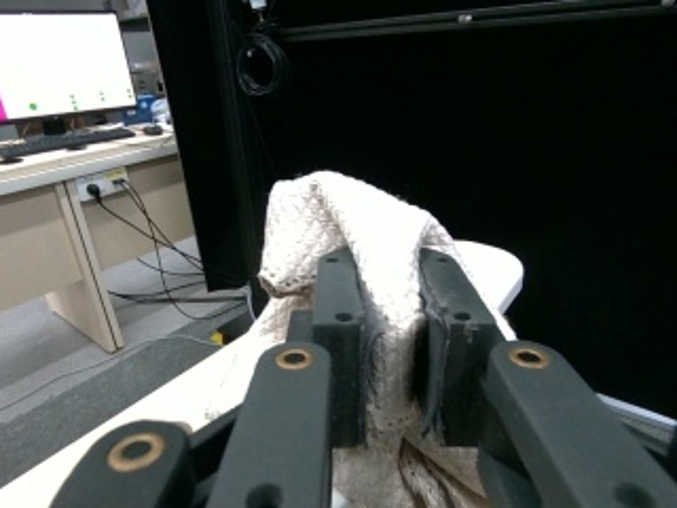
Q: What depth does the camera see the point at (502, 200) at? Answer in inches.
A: approx. 43.2 in
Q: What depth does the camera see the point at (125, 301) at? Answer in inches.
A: approx. 83.7 in
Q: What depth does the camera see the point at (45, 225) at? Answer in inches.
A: approx. 58.6 in
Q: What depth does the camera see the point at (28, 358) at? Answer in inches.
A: approx. 70.9 in
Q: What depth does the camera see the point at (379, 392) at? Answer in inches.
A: approx. 3.5 in
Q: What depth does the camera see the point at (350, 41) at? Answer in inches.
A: approx. 47.1 in
